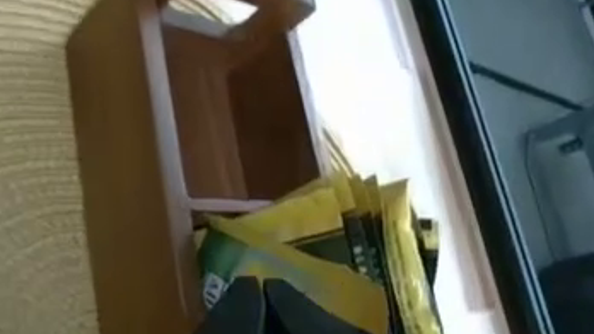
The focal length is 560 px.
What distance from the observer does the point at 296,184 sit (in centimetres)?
21.1

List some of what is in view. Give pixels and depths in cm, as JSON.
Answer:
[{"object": "yellow sachets", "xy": [361, 251], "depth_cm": 13.6}, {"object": "tray wall", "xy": [123, 166], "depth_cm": 16.1}]

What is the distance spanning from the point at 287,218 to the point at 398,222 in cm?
2.7

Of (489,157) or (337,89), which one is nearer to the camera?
(337,89)

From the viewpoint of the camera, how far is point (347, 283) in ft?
0.43

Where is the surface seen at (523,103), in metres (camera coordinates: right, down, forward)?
(1.170, -0.327, 3.142)

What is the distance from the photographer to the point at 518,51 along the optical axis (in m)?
3.34

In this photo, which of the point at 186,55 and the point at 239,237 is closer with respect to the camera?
the point at 239,237

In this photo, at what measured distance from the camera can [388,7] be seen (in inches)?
16.37

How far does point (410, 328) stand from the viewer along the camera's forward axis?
131 millimetres

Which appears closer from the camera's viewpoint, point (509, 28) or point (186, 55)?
point (186, 55)

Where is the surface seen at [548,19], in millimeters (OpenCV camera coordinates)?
(1632, -960, 4001)

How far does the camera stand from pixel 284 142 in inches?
8.58

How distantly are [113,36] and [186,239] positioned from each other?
0.07m

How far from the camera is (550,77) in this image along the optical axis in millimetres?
3588

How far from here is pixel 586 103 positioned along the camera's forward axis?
3884 millimetres

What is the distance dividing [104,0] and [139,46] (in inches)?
1.22
